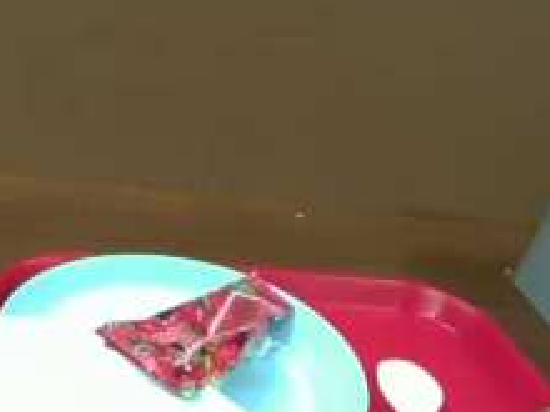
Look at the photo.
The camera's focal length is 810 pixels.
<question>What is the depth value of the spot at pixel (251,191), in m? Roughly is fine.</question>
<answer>0.65 m.</answer>
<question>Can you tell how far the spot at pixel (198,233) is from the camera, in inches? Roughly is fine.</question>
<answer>23 in.</answer>
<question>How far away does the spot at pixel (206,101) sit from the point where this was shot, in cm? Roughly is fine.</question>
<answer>61 cm.</answer>
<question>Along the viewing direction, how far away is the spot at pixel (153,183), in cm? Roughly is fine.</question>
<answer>63 cm.</answer>
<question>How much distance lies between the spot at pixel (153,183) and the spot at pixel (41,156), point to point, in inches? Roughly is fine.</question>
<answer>4 in.</answer>
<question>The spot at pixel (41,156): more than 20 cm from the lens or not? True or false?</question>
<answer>True.</answer>
